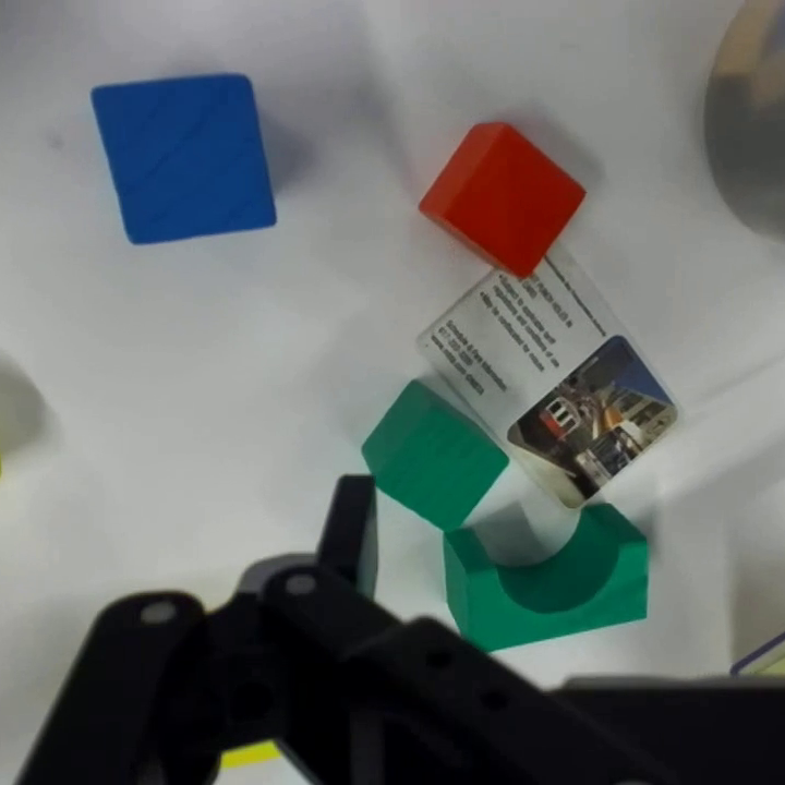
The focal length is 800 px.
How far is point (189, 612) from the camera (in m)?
0.108
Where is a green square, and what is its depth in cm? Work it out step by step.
Location: (433, 456)
Edge pixels: (381, 419), (481, 499)
Size in the image = sqrt((481 - 381)^2 + (499 - 419)^2) = 128 px
Real size: about 3.8 cm
Depth = focal length * real size / size in the image = 800 * 3.8 / 128 = 23.8 cm
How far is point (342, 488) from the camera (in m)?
0.150
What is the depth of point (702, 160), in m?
0.246
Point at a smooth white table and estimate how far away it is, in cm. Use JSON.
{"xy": [197, 360], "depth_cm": 22.9}
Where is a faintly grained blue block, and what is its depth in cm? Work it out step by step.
Location: (188, 161)
Edge pixels: (171, 79), (197, 237)
Size in the image = sqrt((197 - 171)^2 + (237 - 79)^2) = 160 px
Real size: about 3.0 cm
Depth = focal length * real size / size in the image = 800 * 3.0 / 160 = 15.0 cm
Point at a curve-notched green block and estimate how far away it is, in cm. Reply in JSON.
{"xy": [552, 594], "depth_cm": 25.7}
